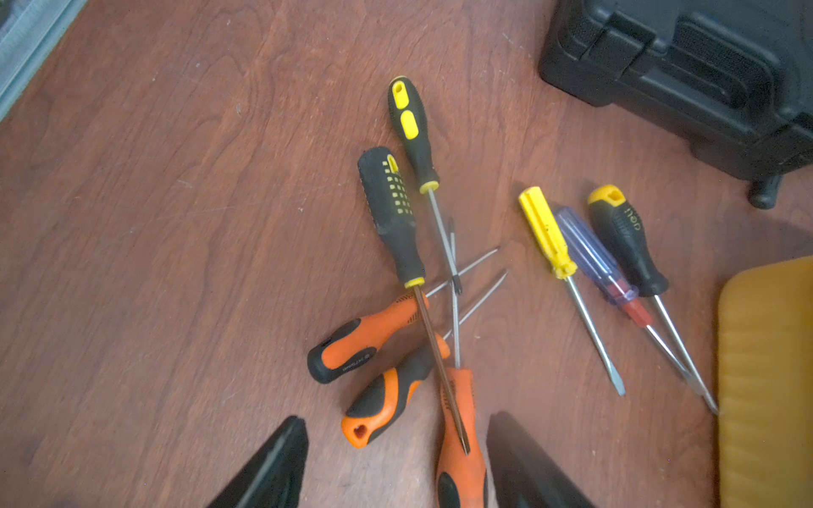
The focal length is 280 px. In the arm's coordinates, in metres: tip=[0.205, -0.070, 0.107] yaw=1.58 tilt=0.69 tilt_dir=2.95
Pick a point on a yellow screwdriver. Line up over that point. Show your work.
Yellow screwdriver: at (532, 198)
Going straight down, the gripper lands at: (379, 378)
Gap right in the image ~ 0.113 m
Gap up in the image ~ 0.116 m
Image right, in the arm's axes = (cos(yaw), sin(yaw)) = (cos(1.58), sin(1.58)) = (-0.009, 1.000)
Image up, in the arm's axes = (-sin(yaw), cos(yaw)) = (-1.000, -0.009)
Move = gap right * image right + gap up * image up = 0.113 * (-0.009, 1.000) + 0.116 * (-1.000, -0.009) = (-0.117, 0.112) m
Target = tip + move = (0.205, -0.070) + (-0.117, 0.112) = (0.088, 0.042) m
Length of the move = sqrt((-0.117)**2 + 0.112**2) = 0.162 m
Already lined up (within 0.02 m)? 0.162 >= 0.02, so no
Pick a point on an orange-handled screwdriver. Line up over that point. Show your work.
Orange-handled screwdriver: at (360, 337)
Going straight down, the gripper lands at: (379, 378)
Gap right in the image ~ -0.013 m
Gap up in the image ~ 0.023 m
Image right, in the arm's axes = (cos(yaw), sin(yaw)) = (cos(1.58), sin(1.58)) = (-0.009, 1.000)
Image up, in the arm's axes = (-sin(yaw), cos(yaw)) = (-1.000, -0.009)
Move = gap right * image right + gap up * image up = -0.013 * (-0.009, 1.000) + 0.023 * (-1.000, -0.009) = (-0.023, -0.013) m
Target = tip + move = (0.205, -0.070) + (-0.023, -0.013) = (0.182, -0.083) m
Length of the move = sqrt((-0.023)**2 + (-0.013)**2) = 0.026 m
Already lined up (within 0.02 m)? 0.026 >= 0.02, so no
